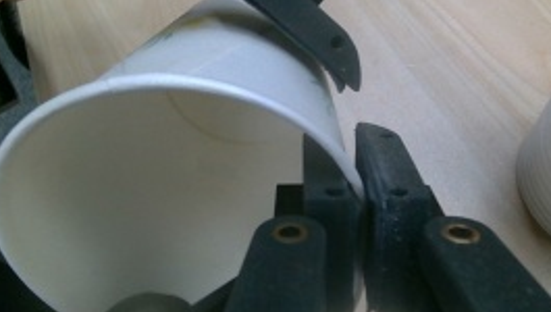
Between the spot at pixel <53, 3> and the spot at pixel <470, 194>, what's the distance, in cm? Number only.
28.2

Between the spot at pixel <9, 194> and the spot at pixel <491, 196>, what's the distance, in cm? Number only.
17.9

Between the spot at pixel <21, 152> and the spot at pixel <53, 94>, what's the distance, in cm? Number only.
21.8

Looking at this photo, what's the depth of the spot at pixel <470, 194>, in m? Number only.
0.193

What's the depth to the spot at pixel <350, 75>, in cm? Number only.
9.9

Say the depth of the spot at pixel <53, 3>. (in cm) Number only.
30.2

